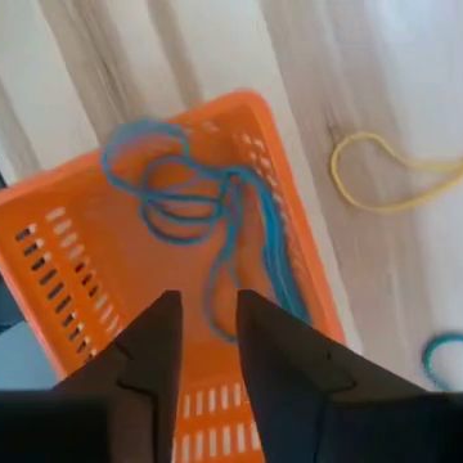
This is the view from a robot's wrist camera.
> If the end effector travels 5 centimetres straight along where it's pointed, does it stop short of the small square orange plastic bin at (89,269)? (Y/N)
Y
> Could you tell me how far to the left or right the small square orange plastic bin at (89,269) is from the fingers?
5.0 centimetres left
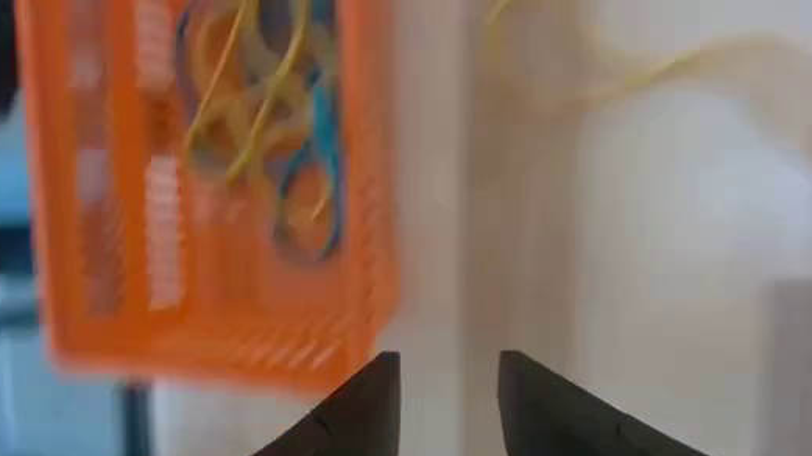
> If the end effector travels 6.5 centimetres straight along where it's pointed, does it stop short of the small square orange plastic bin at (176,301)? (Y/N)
Y
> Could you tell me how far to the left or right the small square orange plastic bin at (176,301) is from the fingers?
9.9 centimetres left
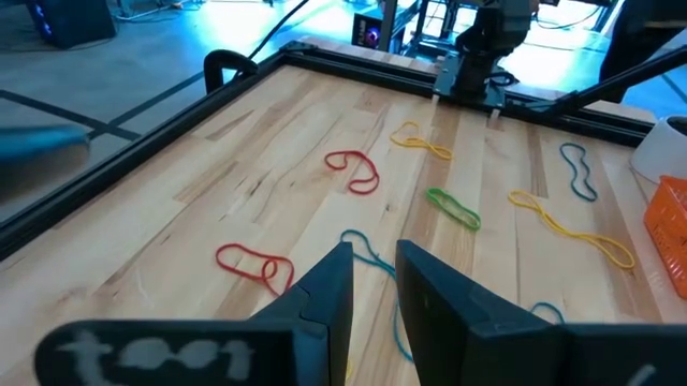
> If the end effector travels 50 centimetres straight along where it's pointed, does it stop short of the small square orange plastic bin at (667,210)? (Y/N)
N
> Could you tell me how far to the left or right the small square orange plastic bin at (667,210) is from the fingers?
34.9 centimetres right
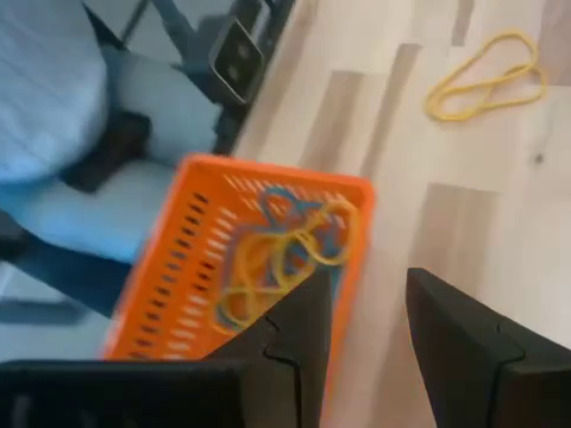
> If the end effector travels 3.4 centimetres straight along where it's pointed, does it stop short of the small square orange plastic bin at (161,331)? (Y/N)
Y
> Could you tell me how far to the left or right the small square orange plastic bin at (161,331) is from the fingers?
10.6 centimetres left
